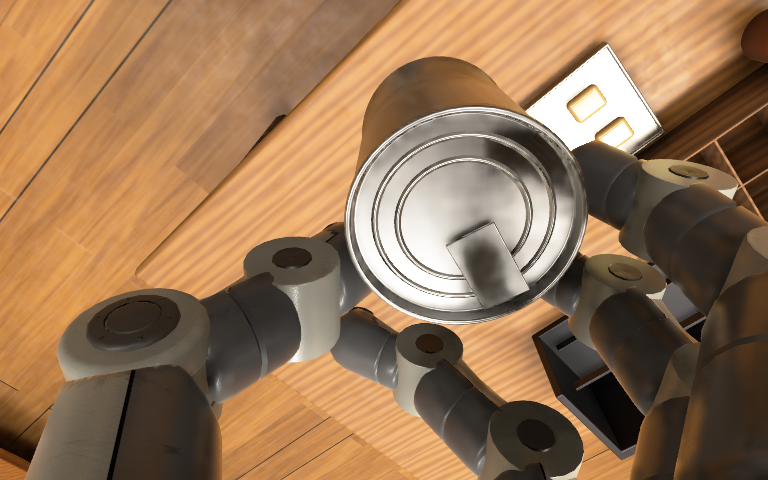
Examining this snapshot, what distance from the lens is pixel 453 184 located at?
0.12 metres

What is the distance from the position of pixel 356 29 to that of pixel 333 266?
1.31 metres

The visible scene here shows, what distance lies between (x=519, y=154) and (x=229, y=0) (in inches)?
54.44

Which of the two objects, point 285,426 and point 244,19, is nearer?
point 244,19

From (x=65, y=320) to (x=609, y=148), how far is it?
211.3 cm

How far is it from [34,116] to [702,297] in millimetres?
1771

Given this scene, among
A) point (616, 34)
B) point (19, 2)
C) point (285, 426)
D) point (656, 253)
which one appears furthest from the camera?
point (285, 426)

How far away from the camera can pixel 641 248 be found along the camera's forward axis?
0.12 metres

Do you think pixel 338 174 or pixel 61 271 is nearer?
pixel 338 174

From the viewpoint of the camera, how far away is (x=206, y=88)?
4.531 ft

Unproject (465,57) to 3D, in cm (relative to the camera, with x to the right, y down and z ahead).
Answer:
(9.6, -21.6, 56.3)

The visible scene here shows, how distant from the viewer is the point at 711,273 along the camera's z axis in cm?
9.2

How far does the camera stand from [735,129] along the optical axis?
0.60 m

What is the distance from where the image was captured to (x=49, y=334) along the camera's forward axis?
1.83m

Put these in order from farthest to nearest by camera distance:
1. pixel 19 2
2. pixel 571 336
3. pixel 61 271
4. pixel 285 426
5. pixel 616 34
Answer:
pixel 285 426, pixel 61 271, pixel 19 2, pixel 571 336, pixel 616 34

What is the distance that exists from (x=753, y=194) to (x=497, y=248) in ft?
2.29

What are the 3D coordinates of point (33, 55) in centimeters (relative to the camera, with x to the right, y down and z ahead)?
(-98.6, -51.9, 134.1)

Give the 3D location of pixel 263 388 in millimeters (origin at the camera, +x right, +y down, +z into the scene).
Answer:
(-495, 610, 1960)

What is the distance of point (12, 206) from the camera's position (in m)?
1.57

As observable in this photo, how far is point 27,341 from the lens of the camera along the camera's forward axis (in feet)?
6.06

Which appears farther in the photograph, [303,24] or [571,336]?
[303,24]

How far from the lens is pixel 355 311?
0.16m

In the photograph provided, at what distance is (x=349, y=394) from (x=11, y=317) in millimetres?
1647
